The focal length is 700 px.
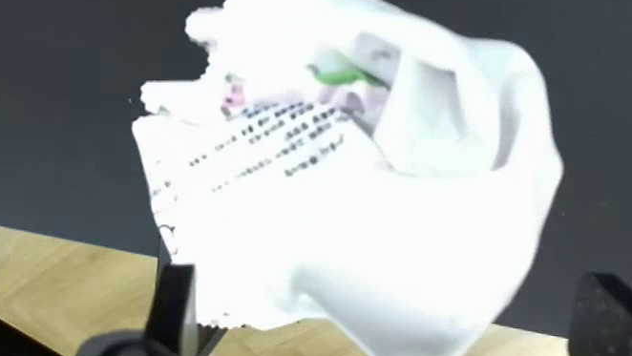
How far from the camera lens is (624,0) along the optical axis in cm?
41.2

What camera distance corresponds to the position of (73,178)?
49.5 centimetres

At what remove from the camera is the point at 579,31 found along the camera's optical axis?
42.2 cm

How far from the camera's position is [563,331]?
0.534 m

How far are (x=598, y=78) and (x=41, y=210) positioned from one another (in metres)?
0.390

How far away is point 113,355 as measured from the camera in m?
0.111

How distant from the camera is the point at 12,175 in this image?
1.631 feet

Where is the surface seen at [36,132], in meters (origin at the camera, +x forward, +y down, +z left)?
(0.477, -0.032, 0.196)

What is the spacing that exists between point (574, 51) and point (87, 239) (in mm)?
358

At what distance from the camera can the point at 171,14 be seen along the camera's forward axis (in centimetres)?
43.0

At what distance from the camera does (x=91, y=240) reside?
521mm

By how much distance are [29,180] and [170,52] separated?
154 mm

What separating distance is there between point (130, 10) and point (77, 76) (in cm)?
6.1

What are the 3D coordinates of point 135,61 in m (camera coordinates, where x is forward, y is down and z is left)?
(0.447, -0.075, 0.117)

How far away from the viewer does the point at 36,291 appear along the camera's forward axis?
4.685 feet

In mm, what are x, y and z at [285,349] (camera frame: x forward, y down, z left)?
(1530, 380, 68)
